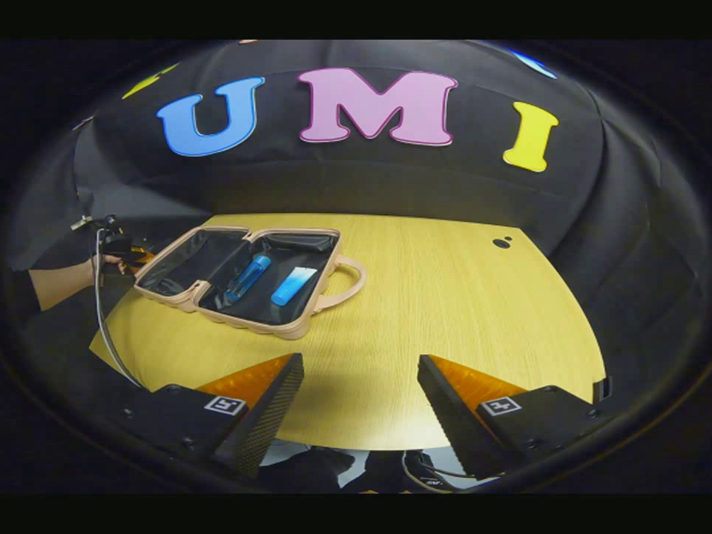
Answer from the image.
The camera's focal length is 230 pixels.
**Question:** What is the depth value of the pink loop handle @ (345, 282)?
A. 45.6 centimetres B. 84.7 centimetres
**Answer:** A

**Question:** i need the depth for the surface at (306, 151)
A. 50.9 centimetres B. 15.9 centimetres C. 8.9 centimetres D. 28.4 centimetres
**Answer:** A

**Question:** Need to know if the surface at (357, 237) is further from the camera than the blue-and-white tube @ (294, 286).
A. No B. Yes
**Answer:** B

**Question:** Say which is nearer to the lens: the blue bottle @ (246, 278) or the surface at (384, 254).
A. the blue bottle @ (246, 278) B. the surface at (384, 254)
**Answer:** A

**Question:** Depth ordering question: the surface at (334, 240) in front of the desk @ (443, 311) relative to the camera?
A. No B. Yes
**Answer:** A

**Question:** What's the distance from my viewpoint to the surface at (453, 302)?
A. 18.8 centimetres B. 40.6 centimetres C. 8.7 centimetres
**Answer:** B

